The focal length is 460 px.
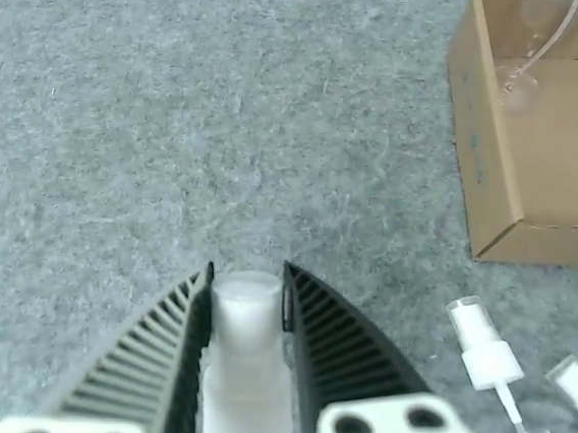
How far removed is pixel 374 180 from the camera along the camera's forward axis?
0.839 feet

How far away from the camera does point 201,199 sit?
0.251m

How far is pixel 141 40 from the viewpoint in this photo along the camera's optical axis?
0.302 meters

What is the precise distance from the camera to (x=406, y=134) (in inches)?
10.59

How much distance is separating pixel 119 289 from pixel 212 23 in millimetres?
185

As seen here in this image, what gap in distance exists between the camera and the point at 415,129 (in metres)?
0.271

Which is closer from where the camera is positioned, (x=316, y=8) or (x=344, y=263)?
(x=344, y=263)

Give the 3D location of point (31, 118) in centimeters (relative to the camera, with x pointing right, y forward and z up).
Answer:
(-15.8, 27.7, 6.0)

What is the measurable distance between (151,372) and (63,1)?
32.4 centimetres

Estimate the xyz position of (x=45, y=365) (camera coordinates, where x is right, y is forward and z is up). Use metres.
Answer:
(-0.117, 0.218, -0.071)

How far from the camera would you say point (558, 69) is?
0.306 meters

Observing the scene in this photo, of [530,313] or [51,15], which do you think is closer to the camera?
[530,313]

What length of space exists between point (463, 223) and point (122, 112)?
0.679ft

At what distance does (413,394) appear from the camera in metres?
0.082

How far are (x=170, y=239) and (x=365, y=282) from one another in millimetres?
104

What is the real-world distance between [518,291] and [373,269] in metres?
0.071

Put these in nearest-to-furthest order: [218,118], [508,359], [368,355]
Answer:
[368,355] → [508,359] → [218,118]

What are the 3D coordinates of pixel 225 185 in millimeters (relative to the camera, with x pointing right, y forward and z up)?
(-36, 255, 17)

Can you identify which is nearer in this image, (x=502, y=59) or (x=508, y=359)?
(x=508, y=359)

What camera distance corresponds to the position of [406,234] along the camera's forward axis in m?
0.242

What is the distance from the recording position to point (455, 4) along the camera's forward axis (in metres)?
0.315

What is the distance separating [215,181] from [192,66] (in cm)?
8.6

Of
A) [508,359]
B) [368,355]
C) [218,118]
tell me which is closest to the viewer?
[368,355]
